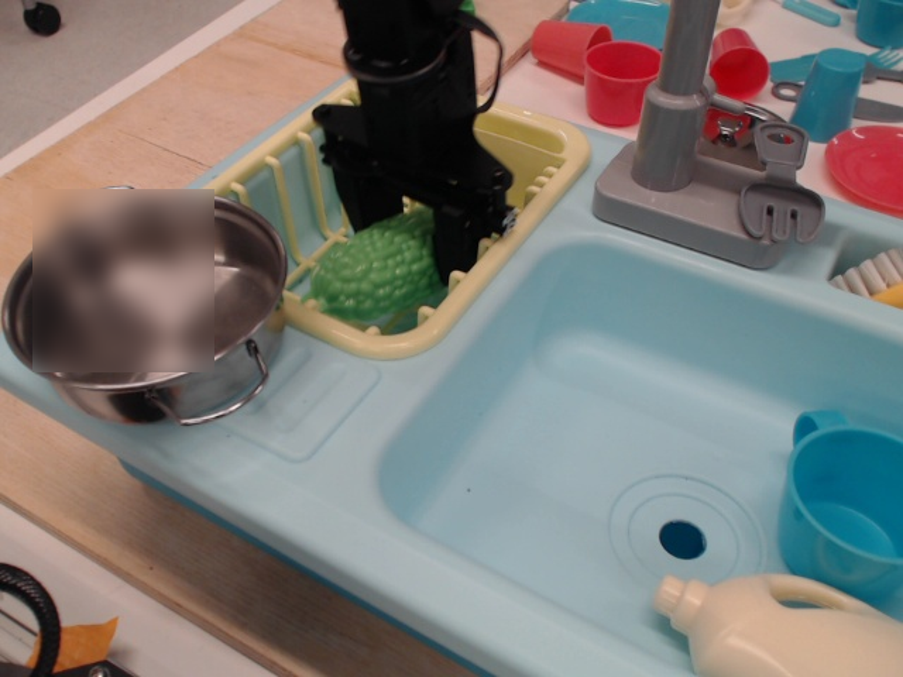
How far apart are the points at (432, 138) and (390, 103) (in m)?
0.026
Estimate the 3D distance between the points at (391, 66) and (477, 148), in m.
0.055
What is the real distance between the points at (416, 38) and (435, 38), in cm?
1.6
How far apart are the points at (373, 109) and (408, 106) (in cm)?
2.0
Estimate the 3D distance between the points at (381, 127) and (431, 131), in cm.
2.0
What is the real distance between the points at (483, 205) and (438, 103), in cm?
4.5
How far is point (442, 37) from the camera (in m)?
0.324
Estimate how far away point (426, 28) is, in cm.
31.4
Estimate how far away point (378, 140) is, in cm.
35.6
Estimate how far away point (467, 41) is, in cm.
34.2
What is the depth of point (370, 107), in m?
0.344
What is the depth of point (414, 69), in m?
0.314
